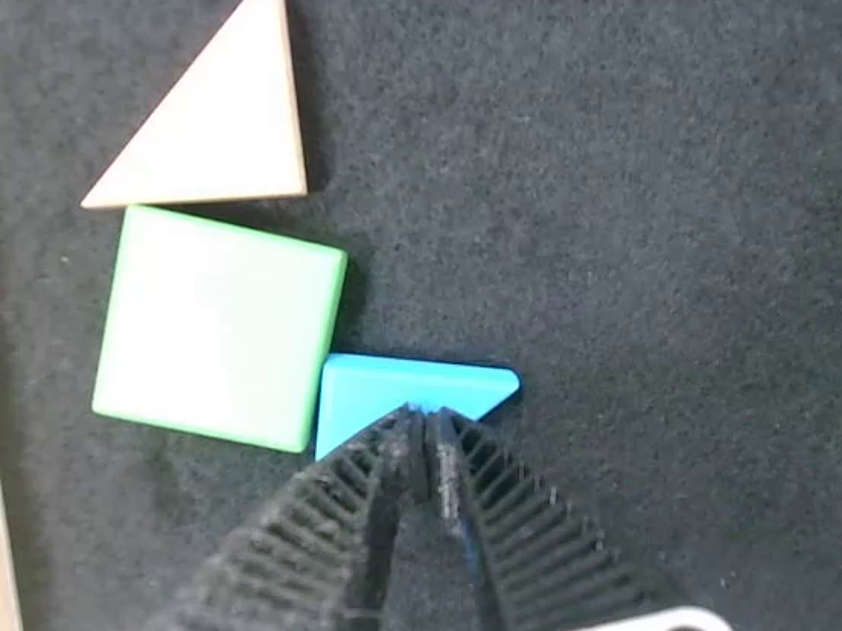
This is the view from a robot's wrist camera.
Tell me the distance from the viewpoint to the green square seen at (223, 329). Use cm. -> 11.8 cm
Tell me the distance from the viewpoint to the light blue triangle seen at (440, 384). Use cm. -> 12.5 cm
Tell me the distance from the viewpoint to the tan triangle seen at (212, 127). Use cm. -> 11.7 cm
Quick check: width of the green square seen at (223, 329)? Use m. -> 0.037 m
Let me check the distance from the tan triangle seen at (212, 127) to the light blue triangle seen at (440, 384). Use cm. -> 5.9 cm
